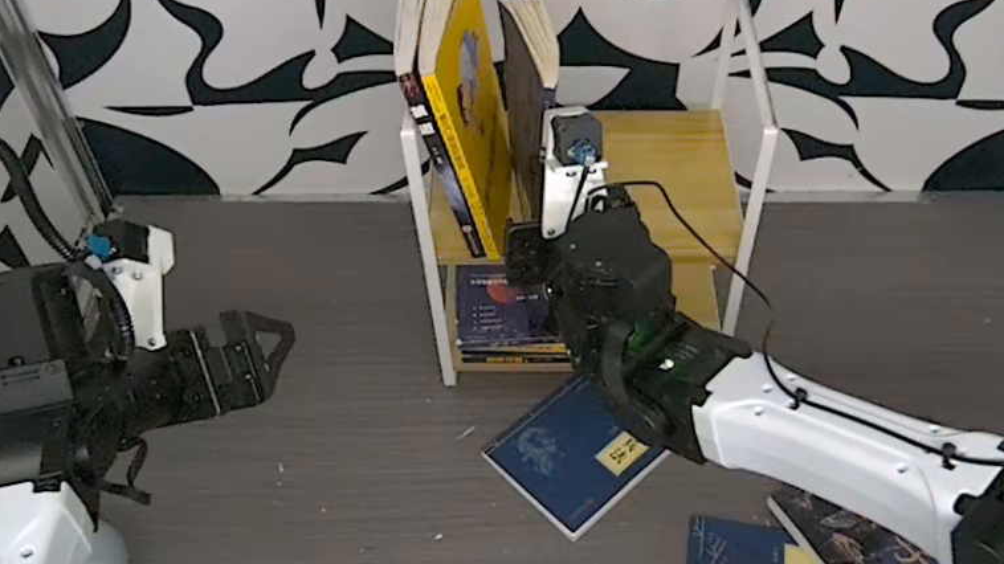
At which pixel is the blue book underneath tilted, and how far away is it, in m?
(770, 548), 0.937 m
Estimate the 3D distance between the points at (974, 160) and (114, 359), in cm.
102.7
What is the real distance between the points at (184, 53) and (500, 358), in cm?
49.5
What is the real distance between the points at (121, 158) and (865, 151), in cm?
92.2
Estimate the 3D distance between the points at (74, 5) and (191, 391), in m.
0.599
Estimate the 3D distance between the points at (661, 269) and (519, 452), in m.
0.427
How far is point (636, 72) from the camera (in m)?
1.158
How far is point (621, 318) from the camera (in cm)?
65.2
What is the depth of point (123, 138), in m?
1.229
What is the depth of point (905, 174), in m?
1.271
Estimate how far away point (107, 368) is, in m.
0.653
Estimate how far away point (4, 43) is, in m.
1.078
